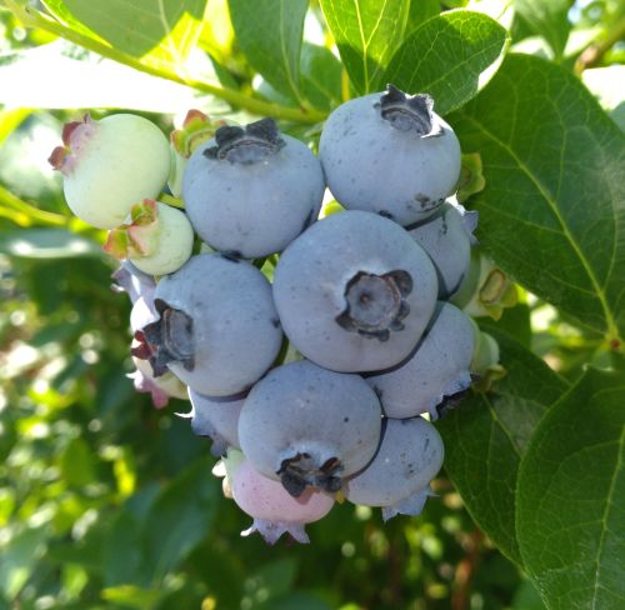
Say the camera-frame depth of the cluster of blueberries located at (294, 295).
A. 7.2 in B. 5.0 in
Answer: B
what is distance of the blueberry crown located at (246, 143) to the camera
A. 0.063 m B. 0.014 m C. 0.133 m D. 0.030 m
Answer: C
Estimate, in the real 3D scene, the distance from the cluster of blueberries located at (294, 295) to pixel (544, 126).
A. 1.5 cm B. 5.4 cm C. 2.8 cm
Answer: B
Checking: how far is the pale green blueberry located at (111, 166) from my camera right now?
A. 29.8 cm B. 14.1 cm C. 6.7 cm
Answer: B
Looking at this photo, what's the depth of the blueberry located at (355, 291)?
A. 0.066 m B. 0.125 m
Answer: B
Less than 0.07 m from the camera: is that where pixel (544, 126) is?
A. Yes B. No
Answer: B
